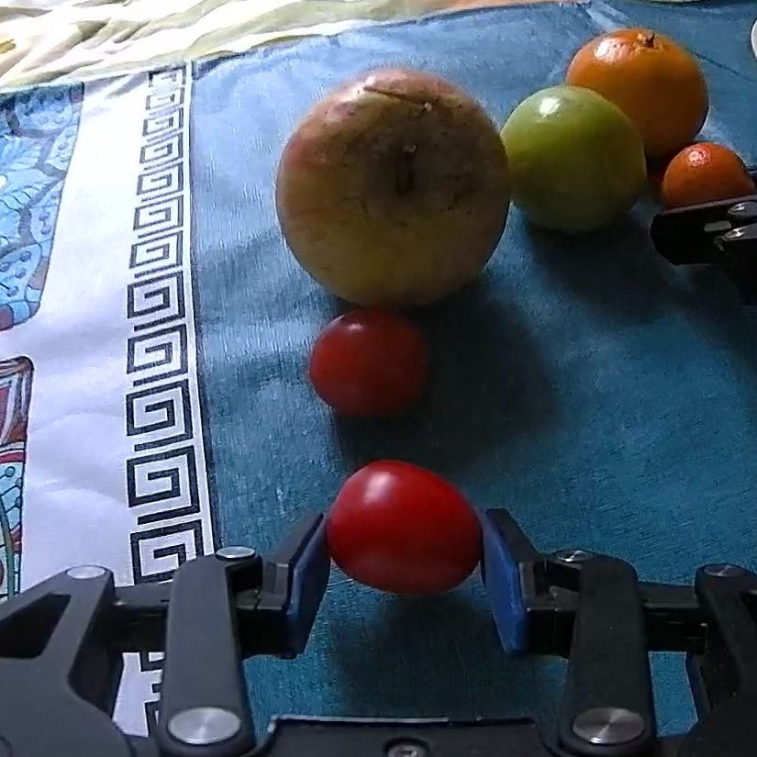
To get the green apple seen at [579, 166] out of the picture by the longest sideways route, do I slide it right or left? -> Left.
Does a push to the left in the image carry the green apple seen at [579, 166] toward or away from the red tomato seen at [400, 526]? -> Toward.
